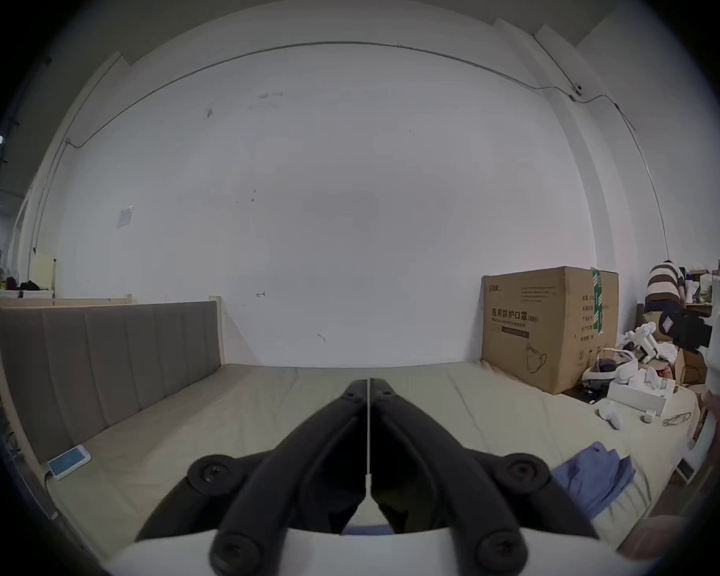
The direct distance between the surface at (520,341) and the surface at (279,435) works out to 103.0 cm.
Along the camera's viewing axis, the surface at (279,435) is 50.0 cm out.
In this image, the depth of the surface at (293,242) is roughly 115.3 cm.
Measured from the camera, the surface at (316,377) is 97.6 cm away.
